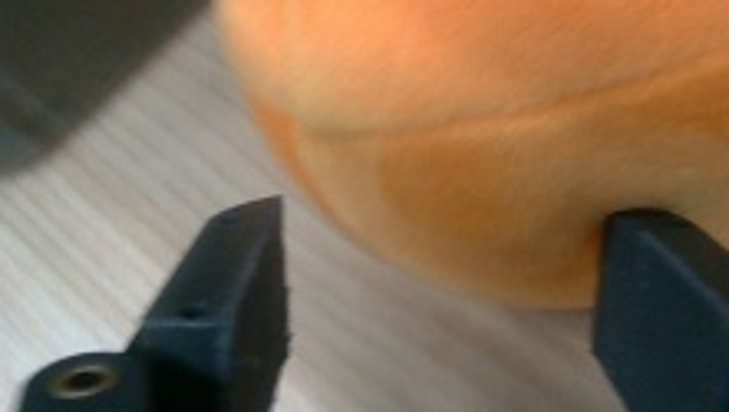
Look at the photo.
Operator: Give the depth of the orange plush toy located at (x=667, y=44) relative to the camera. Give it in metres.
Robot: 0.078 m
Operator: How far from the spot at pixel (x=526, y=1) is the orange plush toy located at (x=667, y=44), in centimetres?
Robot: 1.6 cm
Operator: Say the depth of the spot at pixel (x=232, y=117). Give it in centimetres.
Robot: 20.1 cm
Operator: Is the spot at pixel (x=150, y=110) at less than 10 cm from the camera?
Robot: no
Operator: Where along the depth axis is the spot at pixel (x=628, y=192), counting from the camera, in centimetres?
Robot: 9.1 cm
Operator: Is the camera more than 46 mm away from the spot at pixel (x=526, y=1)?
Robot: yes
